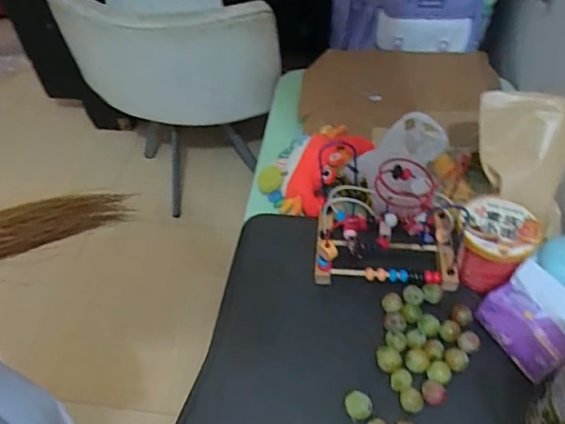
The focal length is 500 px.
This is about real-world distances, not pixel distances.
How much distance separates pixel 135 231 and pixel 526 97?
120.8cm

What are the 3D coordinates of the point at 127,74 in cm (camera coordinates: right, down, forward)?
(-41.2, -36.5, 132.0)

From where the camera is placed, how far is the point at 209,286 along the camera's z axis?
4.995 feet

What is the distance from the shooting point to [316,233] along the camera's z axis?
846 millimetres

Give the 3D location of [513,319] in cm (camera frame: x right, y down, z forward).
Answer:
(31.6, 14.8, 68.3)

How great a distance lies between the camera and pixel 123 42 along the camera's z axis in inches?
49.74

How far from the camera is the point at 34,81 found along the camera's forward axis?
2.204 m

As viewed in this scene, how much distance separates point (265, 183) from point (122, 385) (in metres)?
0.735

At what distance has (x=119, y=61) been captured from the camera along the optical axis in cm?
129.9

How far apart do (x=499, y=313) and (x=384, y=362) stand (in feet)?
0.578

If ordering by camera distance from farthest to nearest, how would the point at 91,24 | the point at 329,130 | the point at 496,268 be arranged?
the point at 91,24, the point at 329,130, the point at 496,268

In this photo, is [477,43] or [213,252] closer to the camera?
[477,43]

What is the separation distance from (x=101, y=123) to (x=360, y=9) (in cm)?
104.9

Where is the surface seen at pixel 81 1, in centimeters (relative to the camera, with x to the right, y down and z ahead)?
(-50.8, -53.1, 125.5)

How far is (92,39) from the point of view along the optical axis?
4.178ft

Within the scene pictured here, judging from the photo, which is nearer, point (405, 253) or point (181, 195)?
point (405, 253)

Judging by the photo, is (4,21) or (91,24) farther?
(4,21)

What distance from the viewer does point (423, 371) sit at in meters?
0.700

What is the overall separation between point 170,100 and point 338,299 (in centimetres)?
81.5

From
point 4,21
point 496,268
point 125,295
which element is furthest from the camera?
point 4,21

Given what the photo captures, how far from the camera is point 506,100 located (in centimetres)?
81.9

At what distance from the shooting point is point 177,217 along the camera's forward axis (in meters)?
1.628

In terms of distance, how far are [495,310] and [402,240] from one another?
195mm
